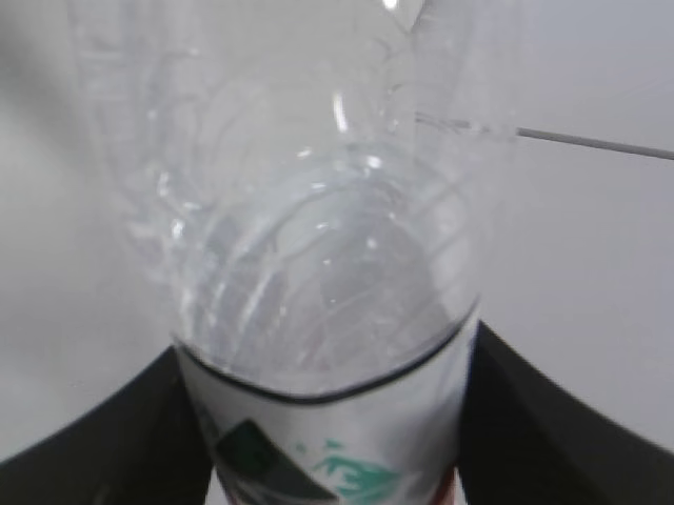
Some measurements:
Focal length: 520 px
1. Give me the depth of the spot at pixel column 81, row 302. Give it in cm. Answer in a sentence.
In this image, the depth of the spot at pixel column 81, row 302 is roughly 23.7 cm.
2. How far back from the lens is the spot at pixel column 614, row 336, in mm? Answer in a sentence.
Looking through the camera, the spot at pixel column 614, row 336 is about 379 mm away.
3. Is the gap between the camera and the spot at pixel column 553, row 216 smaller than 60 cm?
yes
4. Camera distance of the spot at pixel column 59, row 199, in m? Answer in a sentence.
Looking through the camera, the spot at pixel column 59, row 199 is about 0.216 m away.
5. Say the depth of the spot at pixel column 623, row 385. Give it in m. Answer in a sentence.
The estimated depth of the spot at pixel column 623, row 385 from the camera is 0.370 m.
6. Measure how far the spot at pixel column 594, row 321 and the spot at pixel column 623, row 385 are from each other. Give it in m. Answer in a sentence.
In the real scene, the spot at pixel column 594, row 321 and the spot at pixel column 623, row 385 are separated by 0.048 m, point to point.
